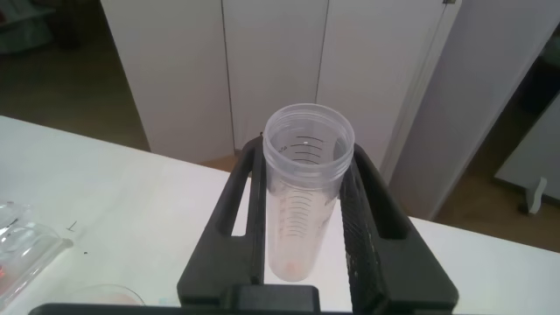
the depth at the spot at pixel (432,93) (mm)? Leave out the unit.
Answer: 927
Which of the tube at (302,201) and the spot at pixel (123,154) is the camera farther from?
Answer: spot at pixel (123,154)
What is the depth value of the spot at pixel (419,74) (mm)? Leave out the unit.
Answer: 737
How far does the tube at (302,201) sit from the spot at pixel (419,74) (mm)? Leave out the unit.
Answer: 759
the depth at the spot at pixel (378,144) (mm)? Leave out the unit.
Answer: 916
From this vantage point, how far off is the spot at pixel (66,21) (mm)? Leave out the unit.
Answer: 2602
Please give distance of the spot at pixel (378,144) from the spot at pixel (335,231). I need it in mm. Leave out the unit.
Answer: 637
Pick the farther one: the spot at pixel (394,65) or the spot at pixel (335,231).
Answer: spot at pixel (394,65)
